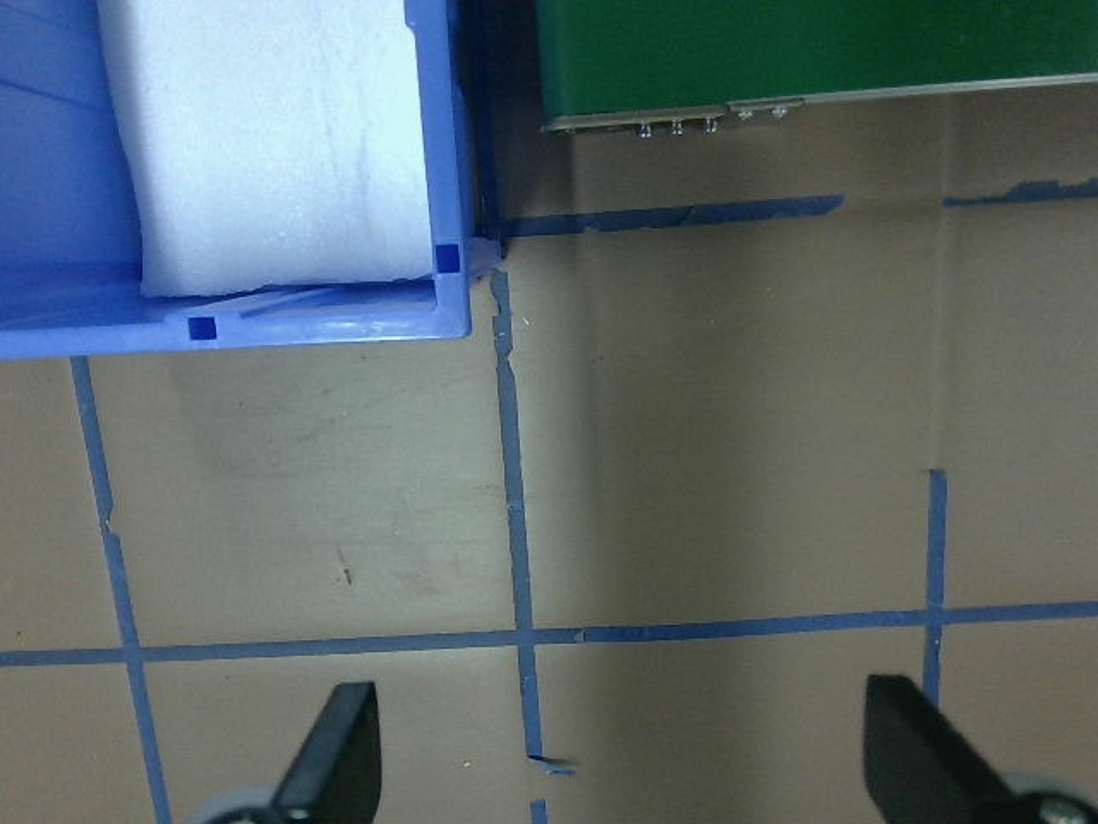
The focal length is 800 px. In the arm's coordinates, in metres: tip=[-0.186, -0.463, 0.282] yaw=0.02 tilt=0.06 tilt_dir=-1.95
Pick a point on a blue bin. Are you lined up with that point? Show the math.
Blue bin: at (71, 232)
Going straight down, the gripper lands at: (590, 431)
Offset right in the image ≈ -0.235 m
Offset up in the image ≈ 0.111 m
Image right, in the arm's axes = (cos(yaw), sin(yaw)) = (cos(0.02), sin(0.02)) = (1.000, 0.020)
Image up, in the arm's axes = (-sin(yaw), cos(yaw)) = (-0.020, 1.000)
Move = offset right × image right + offset up × image up = -0.235 × (1.000, 0.020) + 0.111 × (-0.020, 1.000) = (-0.237, 0.106) m
Goal = tip + move = (-0.186, -0.463) + (-0.237, 0.106) = (-0.423, -0.357) m
Distance to move = √((-0.237)² + 0.106²) = 0.260 m
Lined up (within 0.02 m)? 0.260 ≥ 0.02, so no
